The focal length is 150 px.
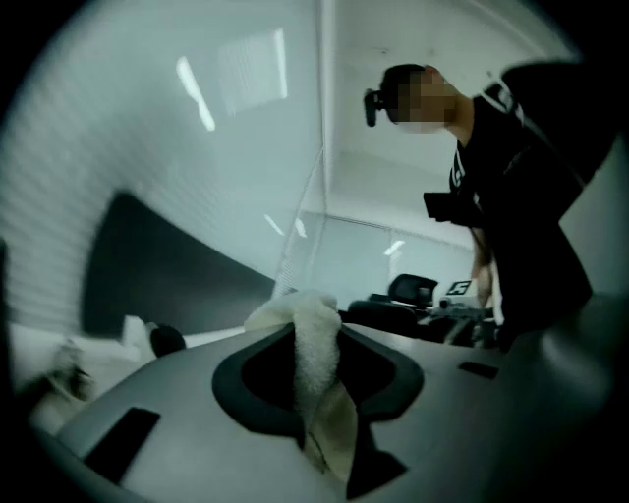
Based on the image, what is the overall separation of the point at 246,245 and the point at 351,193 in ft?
5.651

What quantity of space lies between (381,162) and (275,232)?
142.9 cm

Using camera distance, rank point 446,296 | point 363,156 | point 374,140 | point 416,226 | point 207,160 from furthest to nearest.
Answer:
point 416,226, point 363,156, point 374,140, point 207,160, point 446,296

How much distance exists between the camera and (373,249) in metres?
2.041

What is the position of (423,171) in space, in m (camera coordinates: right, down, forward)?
(1.194, -0.876, 1.293)

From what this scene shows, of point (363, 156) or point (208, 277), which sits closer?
point (208, 277)

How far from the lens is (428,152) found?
1096 millimetres

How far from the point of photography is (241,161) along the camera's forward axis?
16.24 inches

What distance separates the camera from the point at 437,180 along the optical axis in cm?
129.1

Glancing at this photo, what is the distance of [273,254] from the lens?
2.701 ft

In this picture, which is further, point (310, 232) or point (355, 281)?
point (355, 281)

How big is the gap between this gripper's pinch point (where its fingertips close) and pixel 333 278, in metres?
1.929

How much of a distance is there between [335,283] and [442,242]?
1.855 metres

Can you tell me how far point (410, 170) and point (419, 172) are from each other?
10.5 cm

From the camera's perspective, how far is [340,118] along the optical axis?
44.03 inches

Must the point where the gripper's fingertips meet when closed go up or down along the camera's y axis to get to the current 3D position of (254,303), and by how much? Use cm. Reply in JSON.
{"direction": "down", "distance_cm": 18.6}

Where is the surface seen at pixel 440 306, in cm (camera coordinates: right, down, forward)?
(25.9, 11.2, 23.9)

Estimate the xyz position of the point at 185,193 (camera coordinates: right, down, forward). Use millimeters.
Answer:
(-296, -135, 266)

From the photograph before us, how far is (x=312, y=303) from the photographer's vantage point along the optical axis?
92 millimetres

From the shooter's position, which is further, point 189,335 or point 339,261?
point 339,261

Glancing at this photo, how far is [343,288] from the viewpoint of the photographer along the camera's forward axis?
6.377 ft

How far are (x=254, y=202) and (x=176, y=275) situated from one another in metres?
0.387

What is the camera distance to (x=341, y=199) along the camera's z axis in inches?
80.13

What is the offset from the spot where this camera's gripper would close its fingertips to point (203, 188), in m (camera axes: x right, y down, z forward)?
(-0.289, -0.216, 0.204)

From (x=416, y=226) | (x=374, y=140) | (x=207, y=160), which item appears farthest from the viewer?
(x=416, y=226)

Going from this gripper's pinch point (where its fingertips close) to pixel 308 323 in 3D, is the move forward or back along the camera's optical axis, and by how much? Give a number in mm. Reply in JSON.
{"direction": "back", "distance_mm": 26}

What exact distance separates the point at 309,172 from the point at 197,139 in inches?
38.97
